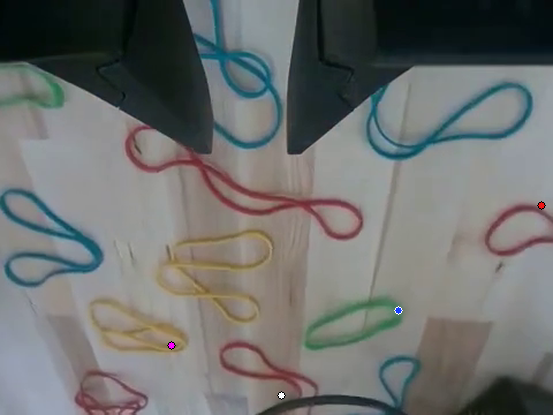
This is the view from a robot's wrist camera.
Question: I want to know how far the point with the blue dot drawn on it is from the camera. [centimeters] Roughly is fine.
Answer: 26 centimetres

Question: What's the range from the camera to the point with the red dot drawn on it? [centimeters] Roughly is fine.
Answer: 21 centimetres

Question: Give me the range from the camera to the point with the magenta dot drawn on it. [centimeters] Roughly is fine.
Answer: 30 centimetres

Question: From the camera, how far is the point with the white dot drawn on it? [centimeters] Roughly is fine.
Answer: 32 centimetres

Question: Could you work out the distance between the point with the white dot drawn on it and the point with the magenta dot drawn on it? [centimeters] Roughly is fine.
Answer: 10 centimetres

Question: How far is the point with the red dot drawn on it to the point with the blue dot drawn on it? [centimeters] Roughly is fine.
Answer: 11 centimetres

